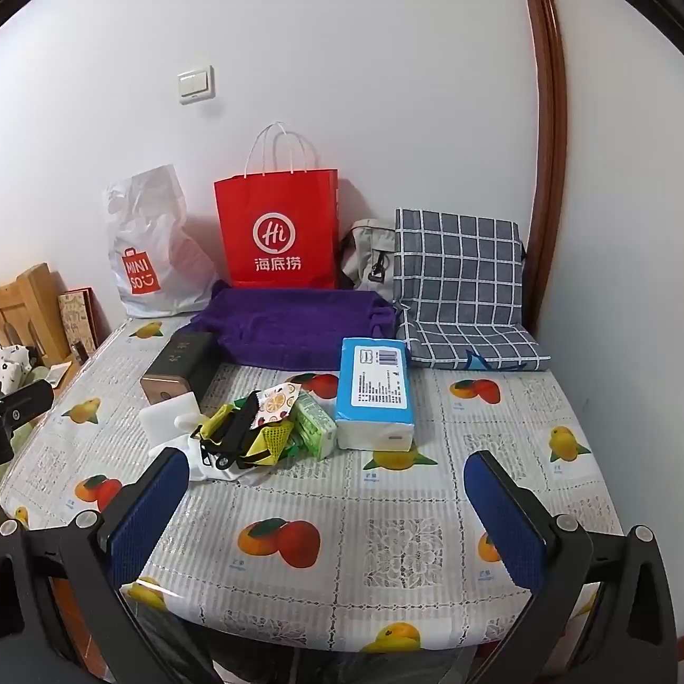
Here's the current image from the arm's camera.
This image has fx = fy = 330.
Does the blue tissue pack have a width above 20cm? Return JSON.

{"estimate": false}

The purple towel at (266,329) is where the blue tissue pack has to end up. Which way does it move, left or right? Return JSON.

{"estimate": "left"}

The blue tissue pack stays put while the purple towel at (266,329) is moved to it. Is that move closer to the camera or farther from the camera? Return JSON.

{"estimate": "closer"}

